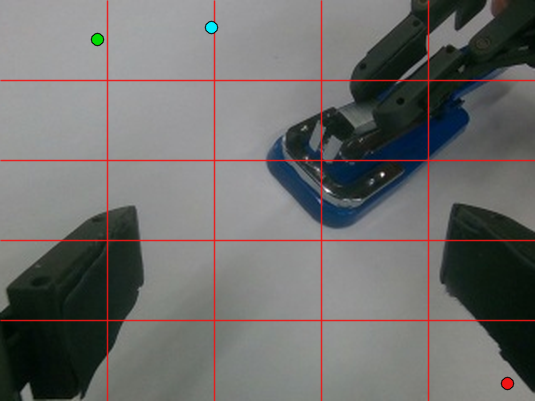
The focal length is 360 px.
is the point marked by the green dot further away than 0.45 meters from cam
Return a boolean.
false
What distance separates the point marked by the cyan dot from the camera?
0.251 meters
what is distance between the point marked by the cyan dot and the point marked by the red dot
0.260 meters
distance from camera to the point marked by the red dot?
0.151 meters
